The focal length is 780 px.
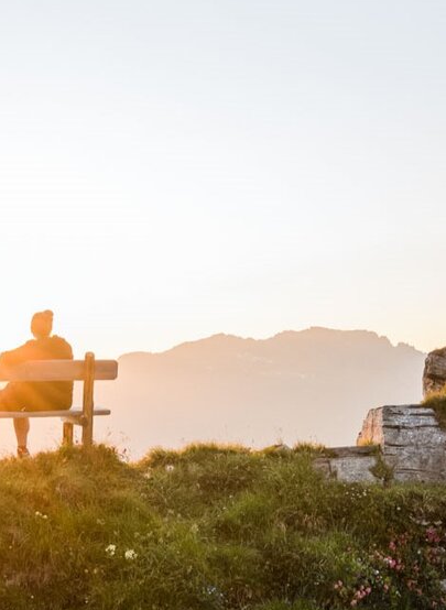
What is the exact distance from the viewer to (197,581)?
10.6 m

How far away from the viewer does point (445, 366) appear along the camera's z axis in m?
36.8

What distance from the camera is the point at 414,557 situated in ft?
38.6

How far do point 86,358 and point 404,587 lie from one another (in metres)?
6.69

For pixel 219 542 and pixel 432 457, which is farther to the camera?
pixel 432 457

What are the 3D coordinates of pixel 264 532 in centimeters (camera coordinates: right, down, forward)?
(65, 353, 1214)

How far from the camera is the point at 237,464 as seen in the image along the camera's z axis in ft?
47.1

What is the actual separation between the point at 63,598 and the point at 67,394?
4.97m

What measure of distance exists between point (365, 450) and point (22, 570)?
693 cm

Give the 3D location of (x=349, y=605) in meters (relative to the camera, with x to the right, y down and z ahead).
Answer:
(1.72, 4.08, 10.64)

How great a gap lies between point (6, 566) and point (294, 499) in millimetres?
4752

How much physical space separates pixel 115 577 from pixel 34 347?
225 inches

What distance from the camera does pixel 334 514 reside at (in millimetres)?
12743

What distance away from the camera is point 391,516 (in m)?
12.5

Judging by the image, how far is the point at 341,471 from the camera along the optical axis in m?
14.3

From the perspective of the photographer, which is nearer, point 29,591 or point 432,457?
point 29,591

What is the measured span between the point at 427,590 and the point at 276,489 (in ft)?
10.2

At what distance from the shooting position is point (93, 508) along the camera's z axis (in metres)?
12.0

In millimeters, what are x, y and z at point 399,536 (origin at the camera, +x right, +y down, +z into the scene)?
(2747, 3614, 12162)

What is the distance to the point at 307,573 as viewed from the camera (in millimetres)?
11113

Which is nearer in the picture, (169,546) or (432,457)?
(169,546)
